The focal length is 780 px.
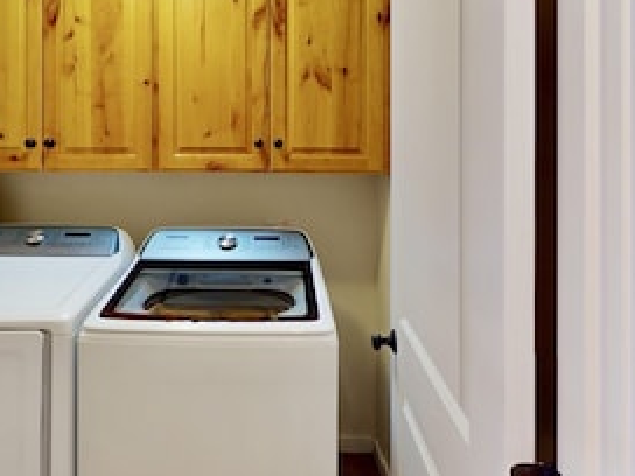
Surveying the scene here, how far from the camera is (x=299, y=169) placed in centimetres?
304

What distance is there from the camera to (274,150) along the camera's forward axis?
3.03 m

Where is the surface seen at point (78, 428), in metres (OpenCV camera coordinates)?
(-0.68, 0.54, 2.17)

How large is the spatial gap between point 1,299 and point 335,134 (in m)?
1.38

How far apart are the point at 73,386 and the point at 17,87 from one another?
1.36m

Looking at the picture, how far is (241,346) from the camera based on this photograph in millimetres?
2141

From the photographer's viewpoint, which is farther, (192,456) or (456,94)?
(192,456)

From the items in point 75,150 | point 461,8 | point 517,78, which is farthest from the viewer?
point 75,150

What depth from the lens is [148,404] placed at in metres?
2.14

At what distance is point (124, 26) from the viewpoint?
9.80ft

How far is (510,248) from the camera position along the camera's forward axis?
0.92m

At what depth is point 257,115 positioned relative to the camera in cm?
301

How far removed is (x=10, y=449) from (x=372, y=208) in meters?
1.87

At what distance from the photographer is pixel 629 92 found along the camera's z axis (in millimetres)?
758

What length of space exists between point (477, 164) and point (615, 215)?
0.31 m

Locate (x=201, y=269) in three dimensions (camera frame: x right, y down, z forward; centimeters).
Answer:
(-42, 12, 282)

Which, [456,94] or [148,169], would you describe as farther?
[148,169]

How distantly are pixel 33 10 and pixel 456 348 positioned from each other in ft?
7.94

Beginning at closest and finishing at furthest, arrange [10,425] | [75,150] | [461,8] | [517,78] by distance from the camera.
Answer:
[517,78] < [461,8] < [10,425] < [75,150]

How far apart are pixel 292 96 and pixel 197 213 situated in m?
0.72

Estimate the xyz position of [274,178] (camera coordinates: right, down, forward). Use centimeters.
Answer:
(-19, -26, 342)

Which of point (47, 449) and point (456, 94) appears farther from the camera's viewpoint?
point (47, 449)

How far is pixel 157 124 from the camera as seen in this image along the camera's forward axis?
3.01 m
